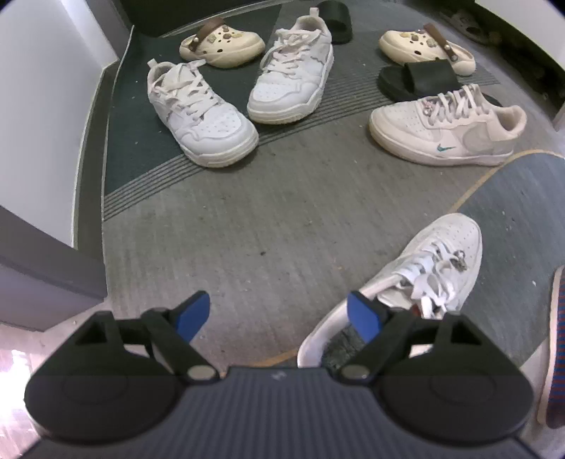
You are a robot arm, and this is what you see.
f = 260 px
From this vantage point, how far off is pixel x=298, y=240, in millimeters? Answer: 327 millimeters
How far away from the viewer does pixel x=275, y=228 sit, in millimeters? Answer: 337 millimeters
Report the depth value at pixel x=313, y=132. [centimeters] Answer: 39.1 centimeters
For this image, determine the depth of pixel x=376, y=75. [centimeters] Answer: 43.9 centimeters
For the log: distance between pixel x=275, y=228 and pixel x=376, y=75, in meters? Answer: 0.393 meters
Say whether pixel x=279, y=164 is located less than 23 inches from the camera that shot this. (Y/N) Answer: Y
